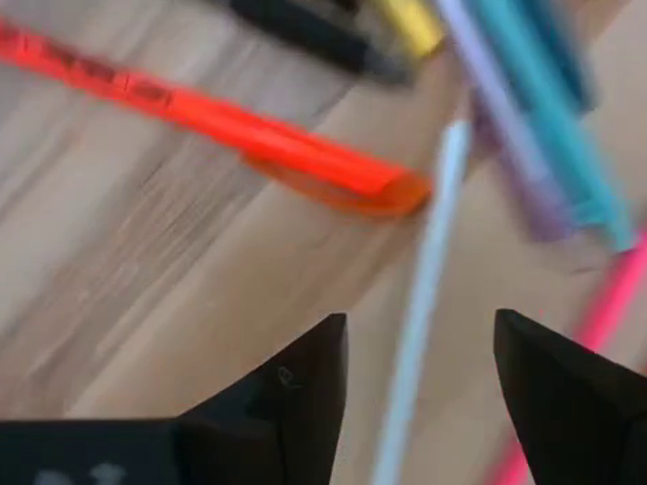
Question: Which side of the orange pen at (194, 111) do I put my fingers on to slide it farther from the gripper, right or left, in the camera view?
Answer: Right

Question: Cropping away the half of the image with the white stick at (426, 263), which half would be kept, right or left?
Answer: Left

Question: If this photo were printed on clear film and viewed from the back, would the white stick at (426, 263) be on the left or right of the orange pen at (194, 111)?
Answer: Left

